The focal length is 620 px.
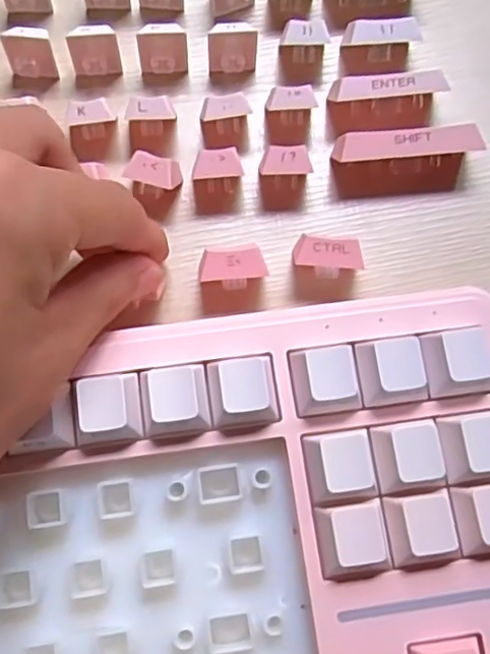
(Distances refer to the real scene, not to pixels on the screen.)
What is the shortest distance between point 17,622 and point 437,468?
0.388 ft

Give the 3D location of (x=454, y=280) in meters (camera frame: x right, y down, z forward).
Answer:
(0.073, -0.016, 0.217)

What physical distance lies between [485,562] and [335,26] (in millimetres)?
200

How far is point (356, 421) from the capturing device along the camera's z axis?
173 mm

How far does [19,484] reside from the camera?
0.551 feet

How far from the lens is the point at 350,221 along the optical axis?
222mm

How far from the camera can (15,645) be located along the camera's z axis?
161mm

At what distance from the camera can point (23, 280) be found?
123mm

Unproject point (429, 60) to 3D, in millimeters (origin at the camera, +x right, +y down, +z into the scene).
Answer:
(72, -105, 245)

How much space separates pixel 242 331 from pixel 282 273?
43 millimetres

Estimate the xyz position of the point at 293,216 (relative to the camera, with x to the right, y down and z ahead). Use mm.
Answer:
(17, -40, 223)

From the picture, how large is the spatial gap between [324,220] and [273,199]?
0.02 m

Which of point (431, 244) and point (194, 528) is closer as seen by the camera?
point (194, 528)

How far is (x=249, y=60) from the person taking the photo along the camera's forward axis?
0.758 ft

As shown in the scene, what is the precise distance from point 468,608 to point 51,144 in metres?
0.17

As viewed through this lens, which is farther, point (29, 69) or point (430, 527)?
point (29, 69)

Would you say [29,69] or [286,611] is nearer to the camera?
[286,611]

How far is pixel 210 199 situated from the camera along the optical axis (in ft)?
0.72

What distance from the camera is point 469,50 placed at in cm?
24.6

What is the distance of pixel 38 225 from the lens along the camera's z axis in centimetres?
12.3

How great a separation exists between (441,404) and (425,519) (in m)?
0.03
